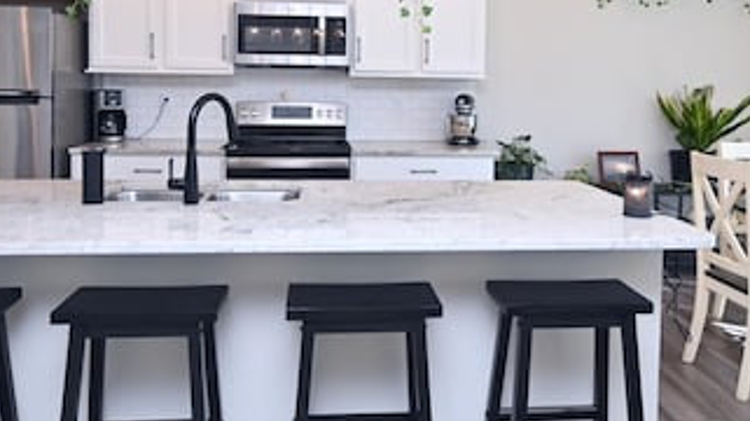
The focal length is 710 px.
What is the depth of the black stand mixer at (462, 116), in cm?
476.2
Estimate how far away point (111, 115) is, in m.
4.67
